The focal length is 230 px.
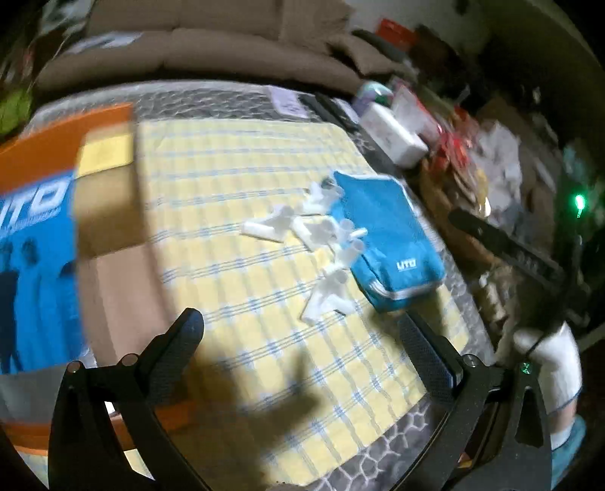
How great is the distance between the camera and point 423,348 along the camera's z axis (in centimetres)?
8.0

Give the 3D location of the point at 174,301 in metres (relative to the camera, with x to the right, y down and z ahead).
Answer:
(-0.115, 0.053, 0.186)

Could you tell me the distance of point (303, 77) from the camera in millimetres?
928

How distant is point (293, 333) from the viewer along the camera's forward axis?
0.223 metres

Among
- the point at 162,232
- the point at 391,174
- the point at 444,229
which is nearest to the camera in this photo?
the point at 162,232

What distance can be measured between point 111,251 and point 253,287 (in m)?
0.154

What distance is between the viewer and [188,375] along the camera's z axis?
160 millimetres

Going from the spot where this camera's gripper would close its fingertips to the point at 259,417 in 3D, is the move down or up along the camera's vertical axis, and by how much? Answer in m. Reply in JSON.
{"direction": "down", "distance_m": 0.120}

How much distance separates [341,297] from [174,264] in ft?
0.614

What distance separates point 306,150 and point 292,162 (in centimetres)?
5.5

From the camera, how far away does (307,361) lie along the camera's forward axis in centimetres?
21.1

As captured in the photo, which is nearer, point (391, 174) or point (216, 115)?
point (216, 115)

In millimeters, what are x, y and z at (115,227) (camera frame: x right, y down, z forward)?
(-159, -14, 154)

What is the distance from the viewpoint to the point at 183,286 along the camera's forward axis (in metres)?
0.198

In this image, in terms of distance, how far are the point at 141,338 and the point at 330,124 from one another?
52.4 centimetres

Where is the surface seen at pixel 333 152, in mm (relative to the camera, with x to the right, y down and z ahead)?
(65, -177, 429)

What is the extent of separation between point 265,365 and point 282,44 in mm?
1418

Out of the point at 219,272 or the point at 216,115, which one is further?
the point at 216,115

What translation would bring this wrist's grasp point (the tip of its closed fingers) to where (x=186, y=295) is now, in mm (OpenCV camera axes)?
(-106, 14, 64)

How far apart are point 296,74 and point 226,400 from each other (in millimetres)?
1194

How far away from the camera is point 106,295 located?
15.7cm

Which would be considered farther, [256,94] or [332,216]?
[256,94]

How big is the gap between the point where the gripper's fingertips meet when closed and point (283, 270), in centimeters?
12.7

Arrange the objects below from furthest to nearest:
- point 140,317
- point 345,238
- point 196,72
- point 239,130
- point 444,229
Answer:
point 196,72 → point 444,229 → point 239,130 → point 345,238 → point 140,317

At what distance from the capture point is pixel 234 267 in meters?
0.233

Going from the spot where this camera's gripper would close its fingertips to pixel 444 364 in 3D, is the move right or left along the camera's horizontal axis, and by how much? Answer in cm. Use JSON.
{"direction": "right", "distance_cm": 5.1}

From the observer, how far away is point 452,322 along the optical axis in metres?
0.328
